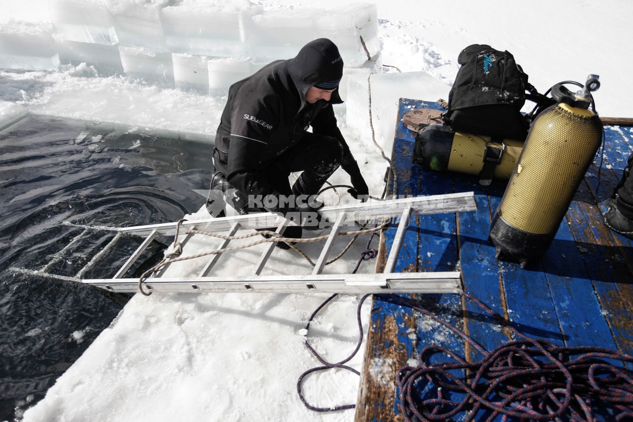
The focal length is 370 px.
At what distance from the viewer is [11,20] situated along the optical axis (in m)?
7.64

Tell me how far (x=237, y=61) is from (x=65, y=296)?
14.7 ft

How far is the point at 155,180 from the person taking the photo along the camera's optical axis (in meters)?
4.70

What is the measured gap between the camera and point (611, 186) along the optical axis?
3.22 meters

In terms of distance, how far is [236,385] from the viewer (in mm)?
2367

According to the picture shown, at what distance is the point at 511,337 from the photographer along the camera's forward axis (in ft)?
6.72

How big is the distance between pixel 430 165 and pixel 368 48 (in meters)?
4.04

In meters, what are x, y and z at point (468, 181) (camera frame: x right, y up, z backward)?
(1.36, 0.26, -3.32)

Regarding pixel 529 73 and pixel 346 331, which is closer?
pixel 346 331

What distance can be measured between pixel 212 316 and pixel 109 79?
6475mm

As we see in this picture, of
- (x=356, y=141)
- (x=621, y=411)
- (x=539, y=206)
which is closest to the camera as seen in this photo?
(x=621, y=411)

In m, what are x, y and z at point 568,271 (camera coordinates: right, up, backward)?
(1.65, -0.40, -2.43)

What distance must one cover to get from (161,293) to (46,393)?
96 centimetres

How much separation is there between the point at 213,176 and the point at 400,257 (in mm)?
1857

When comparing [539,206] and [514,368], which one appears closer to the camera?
[514,368]

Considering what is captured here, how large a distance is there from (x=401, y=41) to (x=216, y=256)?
23.5 feet

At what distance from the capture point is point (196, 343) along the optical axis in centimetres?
265

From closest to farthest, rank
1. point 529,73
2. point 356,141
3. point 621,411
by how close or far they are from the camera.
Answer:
point 621,411, point 356,141, point 529,73

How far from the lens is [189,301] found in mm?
2977

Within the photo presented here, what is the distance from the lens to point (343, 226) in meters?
3.45

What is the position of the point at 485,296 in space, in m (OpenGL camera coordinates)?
(1.04, -0.53, -2.29)

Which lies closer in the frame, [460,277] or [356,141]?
[460,277]

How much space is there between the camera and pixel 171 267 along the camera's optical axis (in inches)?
130
